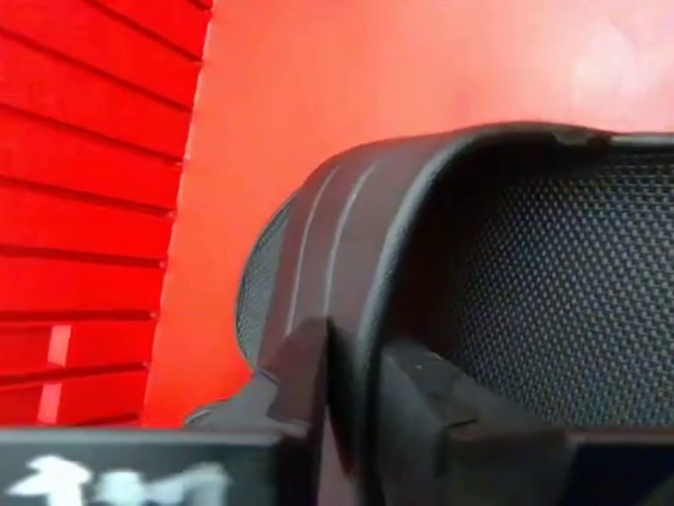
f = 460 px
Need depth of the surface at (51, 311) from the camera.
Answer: 0.214 meters
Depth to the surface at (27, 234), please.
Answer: 0.200 meters
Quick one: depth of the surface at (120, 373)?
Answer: 0.251 meters
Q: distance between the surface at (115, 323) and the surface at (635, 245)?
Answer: 0.239 meters
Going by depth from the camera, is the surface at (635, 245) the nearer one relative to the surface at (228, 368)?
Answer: Yes
